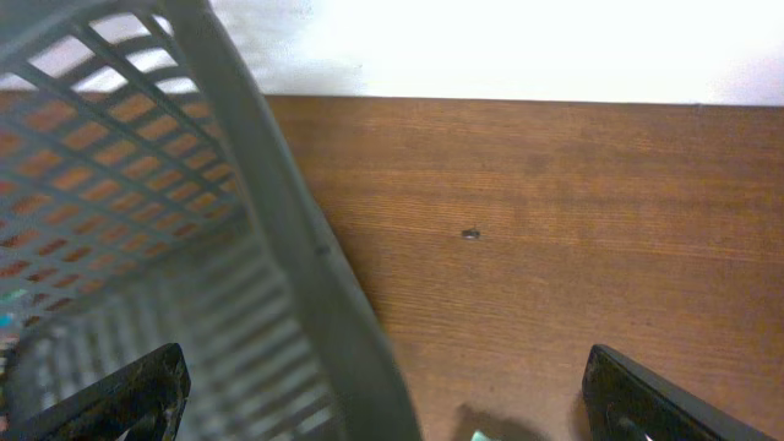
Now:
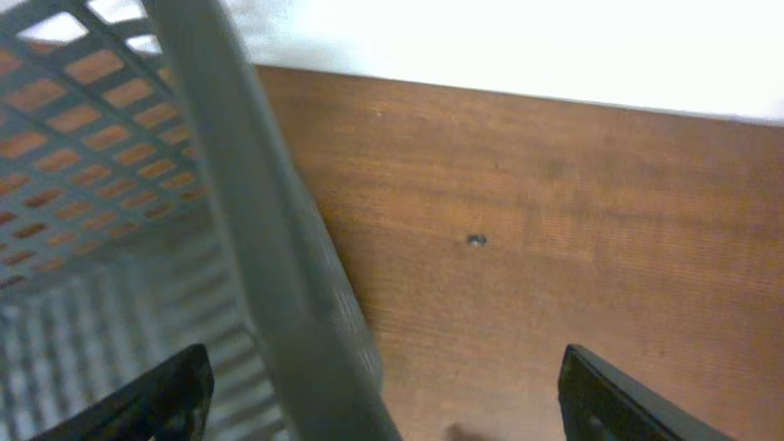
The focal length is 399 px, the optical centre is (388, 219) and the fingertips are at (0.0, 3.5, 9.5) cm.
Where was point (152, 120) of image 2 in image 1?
[178, 149]
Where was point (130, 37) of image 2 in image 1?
[160, 82]
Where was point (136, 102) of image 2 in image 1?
[165, 135]
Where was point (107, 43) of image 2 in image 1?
[142, 88]
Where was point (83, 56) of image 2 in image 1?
[123, 101]
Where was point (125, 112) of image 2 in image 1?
[156, 144]
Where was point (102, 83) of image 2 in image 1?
[137, 121]
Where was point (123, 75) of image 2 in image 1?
[153, 113]
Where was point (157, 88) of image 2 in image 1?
[183, 122]
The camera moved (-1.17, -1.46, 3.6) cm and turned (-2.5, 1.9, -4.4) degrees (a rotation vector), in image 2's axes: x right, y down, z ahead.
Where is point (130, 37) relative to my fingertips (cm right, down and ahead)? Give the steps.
Same point in image 1: (160, 82)
Lens distortion: small
With the camera's turn undone = (160, 82) rotated by (2.5, -1.9, 4.4) degrees = (150, 41)
Shift in x = 150 − 130 = 20 px
Pixels from centre = 150 − 388 = -238 px
Depth = (focal length × move right − pixels from centre × move ahead) / shift = (399 × (-1.17) − (-238) × 3.6) / 20 = (-466.83 − (-856.8)) / 20 = 389.97 / 20 = 19.5 cm
Right of the camera ≈ -12.8 cm
Down from the camera ≈ -9.0 cm
Offset = (right, down, depth) − fingertips = (-12.8, -9.0, 19.5) − (0.0, 3.5, 9.5) = (-12.8, -12.5, 10.0) cm
Between the fingers? no
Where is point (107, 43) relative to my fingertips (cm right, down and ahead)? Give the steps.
Same point in image 1: (142, 88)
Lens distortion: small
With the camera's turn undone = (142, 88) rotated by (2.5, -1.9, 4.4) degrees = (131, 46)
Shift in x = 131 − 107 = 24 px
Pixels from centre = 131 − 388 = -257 px
Depth = (focal length × move right − pixels from centre × move ahead) / shift = (399 × (-1.17) − (-257) × 3.6) / 24 = (-466.83 − (-925.2)) / 24 = 458.37 / 24 = 19.1 cm
Right of the camera ≈ -13.7 cm
Down from the camera ≈ -8.5 cm
Offset = (right, down, depth) − fingertips = (-13.7, -8.5, 19.1) − (0.0, 3.5, 9.5) = (-13.7, -12.0, 9.6) cm
Between the fingers? no
